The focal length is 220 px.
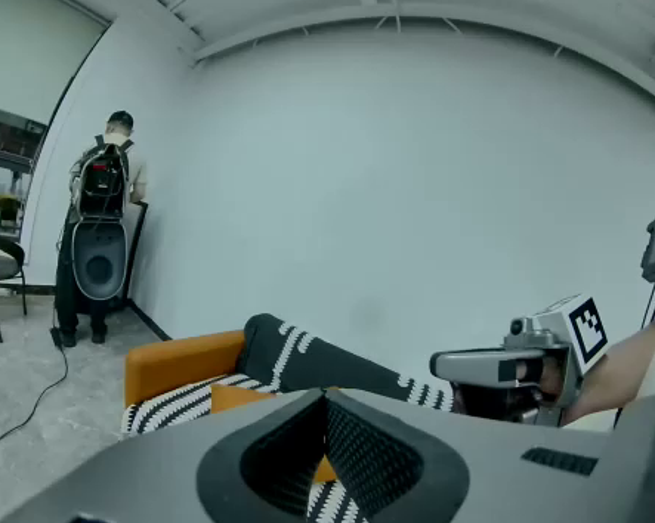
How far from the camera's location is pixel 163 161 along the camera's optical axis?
1.71 m

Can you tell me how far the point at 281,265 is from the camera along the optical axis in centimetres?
112.5

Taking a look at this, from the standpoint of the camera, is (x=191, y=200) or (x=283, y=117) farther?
(x=191, y=200)

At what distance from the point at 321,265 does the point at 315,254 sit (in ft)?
0.20

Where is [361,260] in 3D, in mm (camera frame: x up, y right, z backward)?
(4, 152, -992)

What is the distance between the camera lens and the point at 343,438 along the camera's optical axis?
0.08 m

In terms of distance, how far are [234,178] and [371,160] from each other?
0.85m

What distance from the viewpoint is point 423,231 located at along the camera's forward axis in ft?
3.01

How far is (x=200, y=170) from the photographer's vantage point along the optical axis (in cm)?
147.0

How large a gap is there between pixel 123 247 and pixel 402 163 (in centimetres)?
155.8

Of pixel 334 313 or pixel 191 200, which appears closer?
pixel 334 313

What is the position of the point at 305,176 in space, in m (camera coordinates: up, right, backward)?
(0.454, -0.115, -1.156)

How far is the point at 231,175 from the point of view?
1346mm

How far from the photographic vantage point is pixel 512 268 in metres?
0.77

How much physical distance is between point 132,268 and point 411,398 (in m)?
2.31

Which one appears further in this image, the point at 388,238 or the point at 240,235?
the point at 240,235

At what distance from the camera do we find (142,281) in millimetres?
1567

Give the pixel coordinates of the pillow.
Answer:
(323, 473)
